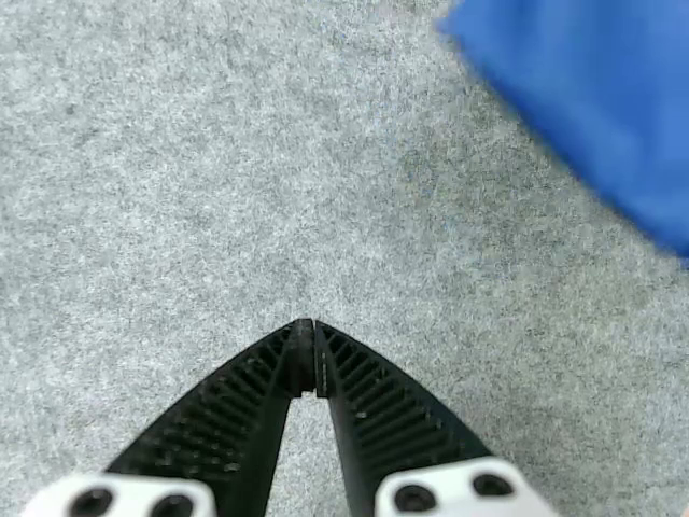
- How far does the camera sit from the point at (532, 310) in cm? Leave out the unit.
= 21.6
- How far back from the lens is the point at (115, 388) in cm? Leave out the unit.
= 22.4
- If I'm looking through this camera, how far away is the point at (155, 159) in cm? Leave out the unit.
= 22.0
- I want to know how far the point at (532, 310) is from the point at (198, 143). In cm, please. Leave out the unit.
= 16.5
- Could you estimate how far the point at (594, 89) is from the camera in cm? Leave out the unit.
= 20.7
- How far does the point at (125, 119) lie from the point of view of this shot in cm? Leave out the unit.
= 22.0
- Along the viewing direction, how far away is the point at (198, 143) in cm? Leave out the unit.
= 21.9
